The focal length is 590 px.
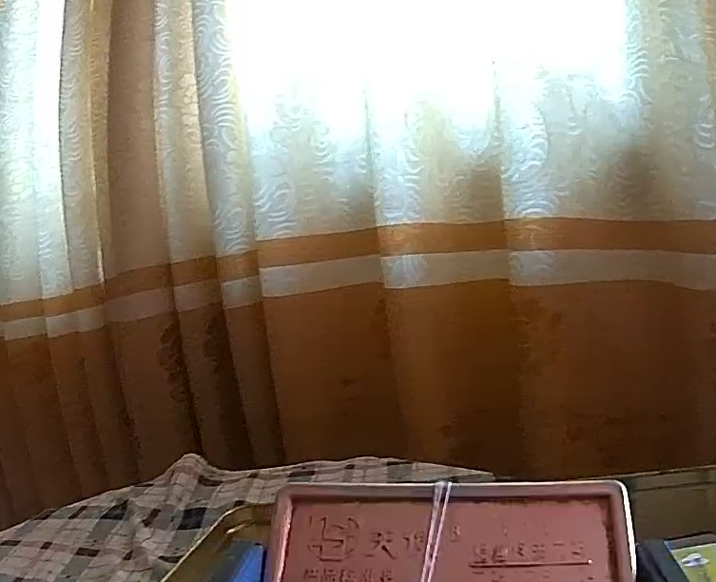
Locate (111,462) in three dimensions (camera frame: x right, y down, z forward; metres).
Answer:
(-0.399, 0.253, 0.844)

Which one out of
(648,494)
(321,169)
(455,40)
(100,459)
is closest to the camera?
(648,494)

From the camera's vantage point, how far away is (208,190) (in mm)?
716

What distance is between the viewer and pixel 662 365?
529 mm

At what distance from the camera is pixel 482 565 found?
95 mm

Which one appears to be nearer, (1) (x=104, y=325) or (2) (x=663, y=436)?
(2) (x=663, y=436)

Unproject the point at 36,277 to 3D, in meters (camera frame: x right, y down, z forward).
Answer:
(-0.565, -0.046, 0.919)

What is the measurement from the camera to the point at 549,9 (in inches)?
20.74

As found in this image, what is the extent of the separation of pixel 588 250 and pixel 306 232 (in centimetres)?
30.9

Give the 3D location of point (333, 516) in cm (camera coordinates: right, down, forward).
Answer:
(-0.6, 4.4, 10.9)

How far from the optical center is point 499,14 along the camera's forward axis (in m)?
0.533

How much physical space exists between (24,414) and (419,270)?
816mm

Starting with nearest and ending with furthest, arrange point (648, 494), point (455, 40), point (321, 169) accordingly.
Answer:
point (648, 494), point (455, 40), point (321, 169)

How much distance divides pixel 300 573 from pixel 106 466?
86.7cm

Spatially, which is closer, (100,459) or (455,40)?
(455,40)

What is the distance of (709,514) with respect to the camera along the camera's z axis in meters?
0.247

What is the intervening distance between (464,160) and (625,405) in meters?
0.308

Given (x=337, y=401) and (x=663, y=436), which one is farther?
(x=337, y=401)

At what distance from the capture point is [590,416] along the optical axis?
0.550 m

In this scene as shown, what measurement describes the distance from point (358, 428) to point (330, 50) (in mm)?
444

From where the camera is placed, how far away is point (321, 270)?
665 millimetres

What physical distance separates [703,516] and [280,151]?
22.06 inches

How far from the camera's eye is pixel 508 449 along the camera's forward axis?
60.1 centimetres
